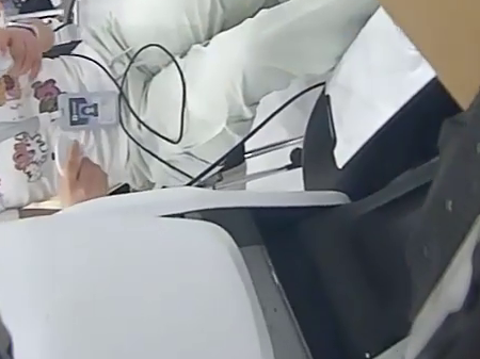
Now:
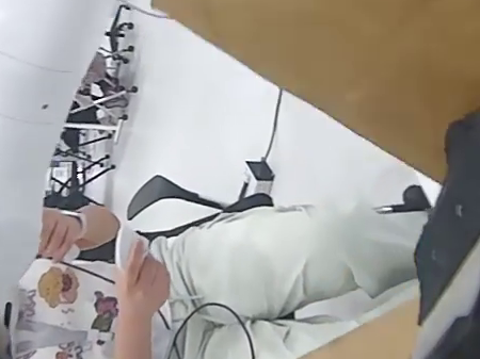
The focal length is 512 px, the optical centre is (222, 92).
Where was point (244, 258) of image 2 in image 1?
[164, 1]
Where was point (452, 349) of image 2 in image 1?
on the gripper
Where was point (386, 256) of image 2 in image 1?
out of view
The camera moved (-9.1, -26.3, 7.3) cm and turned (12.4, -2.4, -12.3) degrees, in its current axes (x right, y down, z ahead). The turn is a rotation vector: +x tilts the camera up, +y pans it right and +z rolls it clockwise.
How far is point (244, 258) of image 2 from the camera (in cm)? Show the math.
Match in image 1: (164, 1)
Lens distortion: small
Without the rotation = (164, 1) rotated by (-12.4, 2.4, 12.3) degrees = (195, 104)
Shift in y = 104 - 258 = -154 px
Pixels from centre = 104 - 92 = 12 px
Depth = (focal length · move down - pixels from centre · move ahead) / shift = (512 · (-26.3) - 12 · 7.3) / (-154) = (-13465.6 - 87.6) / (-154) = -13553.2 / (-154) = 88.0 cm
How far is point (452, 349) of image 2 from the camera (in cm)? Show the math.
Match in image 1: it moves with the camera, so can't triangulate
Estimated depth ≈ 6.3 cm
